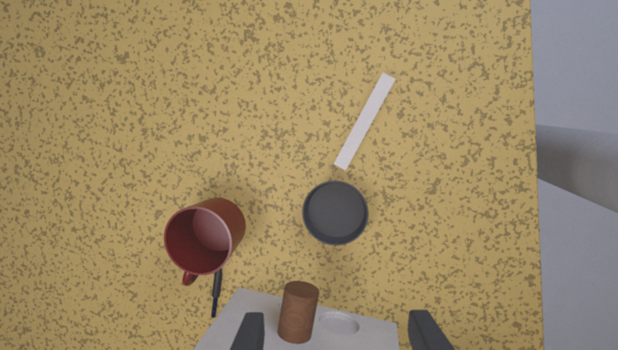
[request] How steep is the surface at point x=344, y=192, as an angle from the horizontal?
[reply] About 0°
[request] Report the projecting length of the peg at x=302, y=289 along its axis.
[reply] About 52 mm
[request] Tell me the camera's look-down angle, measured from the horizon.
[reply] About 77°
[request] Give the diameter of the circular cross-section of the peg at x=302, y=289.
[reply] About 37 mm
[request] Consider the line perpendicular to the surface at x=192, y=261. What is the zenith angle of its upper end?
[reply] About 86°
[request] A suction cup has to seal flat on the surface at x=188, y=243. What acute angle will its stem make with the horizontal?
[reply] About 4°
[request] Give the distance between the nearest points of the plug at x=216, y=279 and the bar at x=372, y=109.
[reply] About 197 mm
